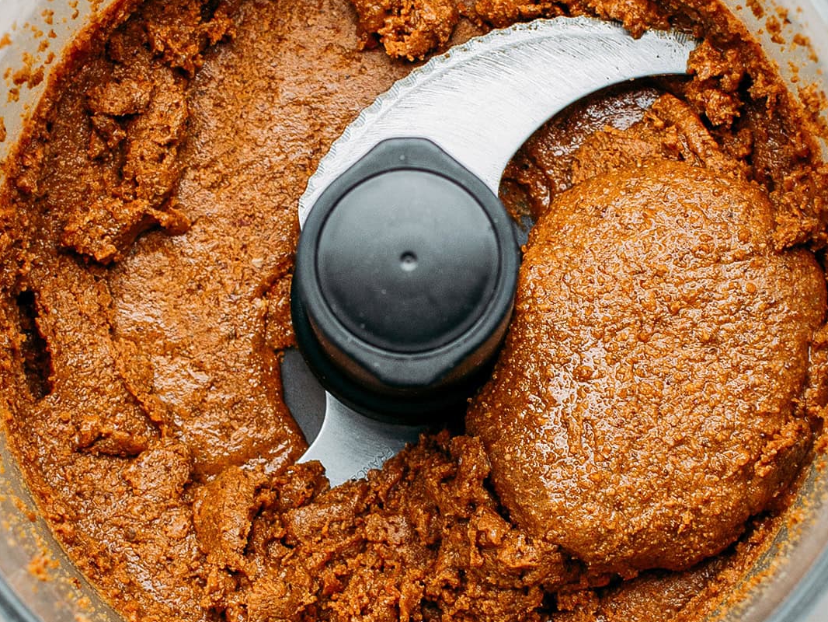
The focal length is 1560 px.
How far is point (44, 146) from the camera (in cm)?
32.2
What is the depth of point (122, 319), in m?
0.323
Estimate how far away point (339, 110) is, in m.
0.322
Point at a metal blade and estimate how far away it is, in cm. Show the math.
Position in the image: (483, 141)
Opposite edges: (302, 457), (564, 17)
Size in pixels = √((564 - 302)² + (457 - 17)²) = 512 px
Actual size ≈ 10.4 cm
Depth = focal length × actual size / size in pixels = 1560 × 10.4 / 512 = 31.7 cm
